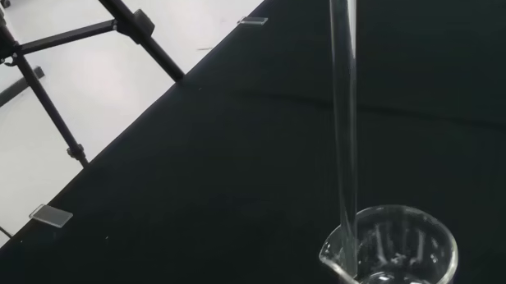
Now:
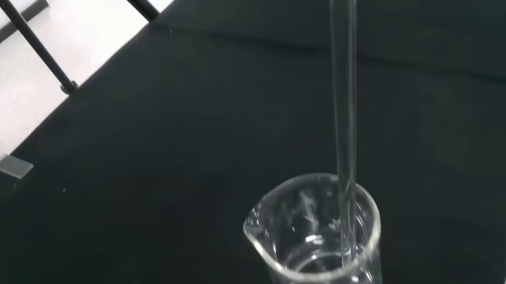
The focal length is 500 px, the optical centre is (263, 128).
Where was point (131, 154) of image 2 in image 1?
[172, 202]
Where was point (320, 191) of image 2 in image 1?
[389, 223]
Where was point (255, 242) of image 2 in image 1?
[339, 268]
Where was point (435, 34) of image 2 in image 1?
[453, 92]
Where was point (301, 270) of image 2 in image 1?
out of view
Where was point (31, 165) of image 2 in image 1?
[71, 214]
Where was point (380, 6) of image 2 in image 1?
[398, 68]
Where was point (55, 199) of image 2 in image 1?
[98, 246]
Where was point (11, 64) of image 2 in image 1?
[1, 130]
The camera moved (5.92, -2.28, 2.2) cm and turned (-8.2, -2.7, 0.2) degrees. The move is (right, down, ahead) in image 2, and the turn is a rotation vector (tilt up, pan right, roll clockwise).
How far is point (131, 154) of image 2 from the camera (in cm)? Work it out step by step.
In image 1: (172, 202)
Lens distortion: small
Corrected for the turn = (172, 202) rotated by (8.2, 2.7, -0.2) degrees = (197, 130)
Disparity in x = 197 - 131 = 66 px
Pixels from centre = 197 - 263 = -66 px
Depth = (focal length * move right - pixels from centre * move ahead) / disparity = (500 * 5.92 - (-66) * 2.2) / 66 = (2960 - (-145.2)) / 66 = 3105.2 / 66 = 47.0 cm
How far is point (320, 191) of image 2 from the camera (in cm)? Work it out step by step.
In image 1: (389, 223)
Lens distortion: small
Corrected for the turn = (389, 223) rotated by (8.2, 2.7, -0.2) degrees = (412, 151)
Disparity in x = 412 - 320 = 92 px
Pixels from centre = 412 - 263 = 149 px
Depth = (focal length * move right - pixels from centre * move ahead) / disparity = (500 * 5.92 - 149 * 2.2) / 92 = (2960 - 327.8) / 92 = 2632.2 / 92 = 28.6 cm
